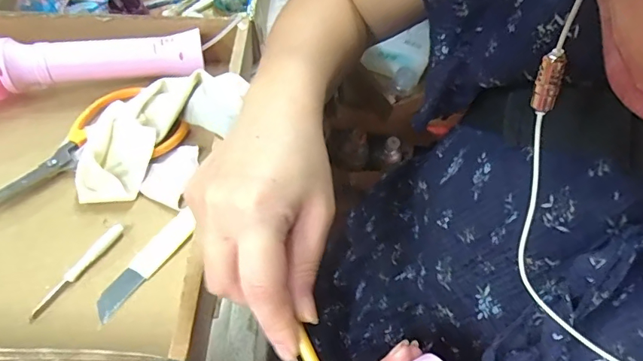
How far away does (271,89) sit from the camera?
0.871ft

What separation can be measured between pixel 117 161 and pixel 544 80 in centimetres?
32.8

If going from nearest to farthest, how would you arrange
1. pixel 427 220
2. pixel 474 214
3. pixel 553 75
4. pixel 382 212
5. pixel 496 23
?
pixel 553 75 < pixel 496 23 < pixel 474 214 < pixel 427 220 < pixel 382 212

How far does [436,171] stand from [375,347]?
144 mm

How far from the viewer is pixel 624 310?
19.5 cm

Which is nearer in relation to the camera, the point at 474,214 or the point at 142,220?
the point at 474,214

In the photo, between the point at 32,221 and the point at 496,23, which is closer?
the point at 496,23

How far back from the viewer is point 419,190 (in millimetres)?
326

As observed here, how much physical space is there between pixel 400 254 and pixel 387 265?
23 mm

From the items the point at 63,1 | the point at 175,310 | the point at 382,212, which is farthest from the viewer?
the point at 63,1

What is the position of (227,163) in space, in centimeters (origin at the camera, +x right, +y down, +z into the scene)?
(-4.9, -0.9, 23.3)

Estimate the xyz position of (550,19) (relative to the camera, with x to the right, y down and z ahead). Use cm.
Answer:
(9.9, -7.0, 19.6)

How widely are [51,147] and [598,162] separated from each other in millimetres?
429

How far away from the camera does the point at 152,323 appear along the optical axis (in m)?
0.325

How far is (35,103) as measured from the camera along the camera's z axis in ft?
1.421

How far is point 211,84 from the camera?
0.399 m

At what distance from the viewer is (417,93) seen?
821 mm

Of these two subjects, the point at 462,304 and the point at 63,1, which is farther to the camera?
the point at 63,1

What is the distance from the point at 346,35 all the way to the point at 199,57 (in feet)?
0.591

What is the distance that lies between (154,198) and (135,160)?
0.123 feet

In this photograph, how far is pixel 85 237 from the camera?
356mm

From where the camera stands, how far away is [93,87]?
0.451 meters

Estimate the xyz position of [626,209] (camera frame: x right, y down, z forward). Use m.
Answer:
(0.138, 0.013, 0.204)
